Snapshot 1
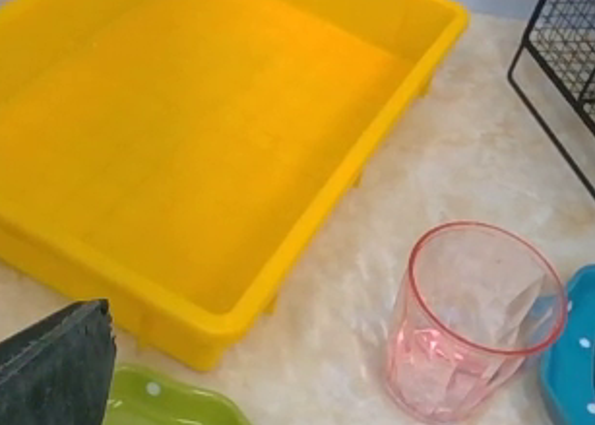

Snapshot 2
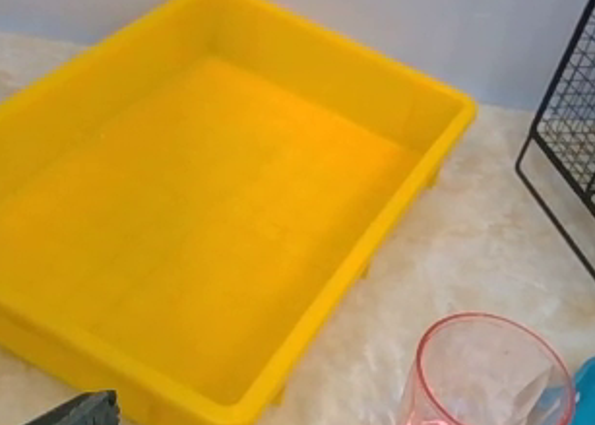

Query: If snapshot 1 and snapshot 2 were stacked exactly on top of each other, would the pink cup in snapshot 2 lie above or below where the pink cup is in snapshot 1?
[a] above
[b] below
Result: [b] below
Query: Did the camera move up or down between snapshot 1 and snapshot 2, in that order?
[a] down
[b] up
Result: [b] up
